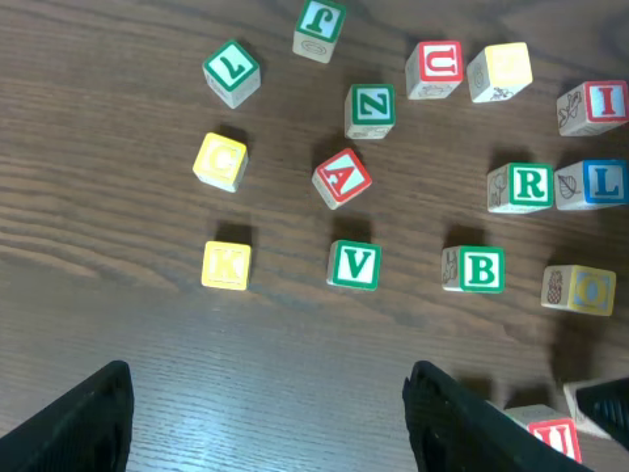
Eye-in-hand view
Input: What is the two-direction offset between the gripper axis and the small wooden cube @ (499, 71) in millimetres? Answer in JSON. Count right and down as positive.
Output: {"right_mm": 164, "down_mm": -46}
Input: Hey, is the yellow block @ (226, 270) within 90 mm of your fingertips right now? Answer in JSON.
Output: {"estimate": false}
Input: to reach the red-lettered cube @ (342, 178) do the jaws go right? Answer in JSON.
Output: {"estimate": true}
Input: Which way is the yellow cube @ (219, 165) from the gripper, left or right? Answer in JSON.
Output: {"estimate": "left"}
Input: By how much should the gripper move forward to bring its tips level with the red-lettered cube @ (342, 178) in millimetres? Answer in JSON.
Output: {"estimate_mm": 206}
